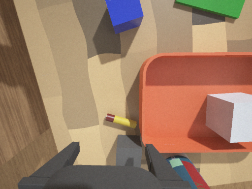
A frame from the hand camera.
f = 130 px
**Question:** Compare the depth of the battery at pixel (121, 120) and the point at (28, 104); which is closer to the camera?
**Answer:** battery at pixel (121, 120)

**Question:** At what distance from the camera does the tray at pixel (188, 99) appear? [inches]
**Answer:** 7.2

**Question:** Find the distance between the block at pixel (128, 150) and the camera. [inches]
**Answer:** 6.6

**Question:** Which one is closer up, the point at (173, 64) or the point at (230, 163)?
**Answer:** point at (173, 64)

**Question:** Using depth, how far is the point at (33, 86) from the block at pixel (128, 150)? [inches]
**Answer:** 22.7

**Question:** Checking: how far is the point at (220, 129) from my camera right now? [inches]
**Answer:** 6.3

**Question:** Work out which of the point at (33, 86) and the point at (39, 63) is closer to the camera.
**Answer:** point at (39, 63)

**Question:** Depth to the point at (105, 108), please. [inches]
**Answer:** 7.4

